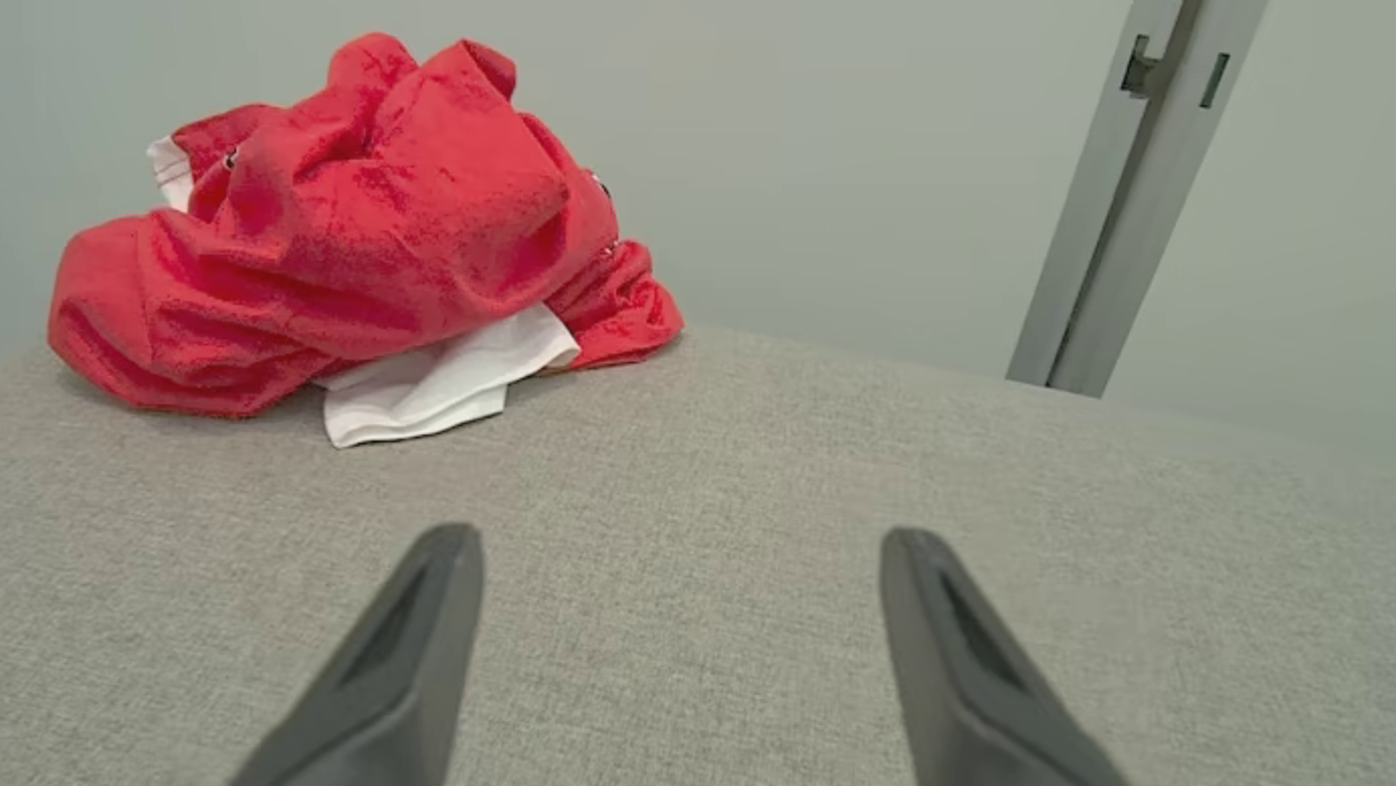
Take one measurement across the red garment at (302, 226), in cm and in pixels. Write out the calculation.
Physical size: about 20.3 cm
Endpoints: (62, 261), (599, 183)
Size in pixels = sqrt((599 - 62)^2 + (261 - 183)^2) = 543 px
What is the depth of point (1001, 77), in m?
0.659
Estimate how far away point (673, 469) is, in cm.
34.6
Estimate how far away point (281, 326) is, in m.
0.323
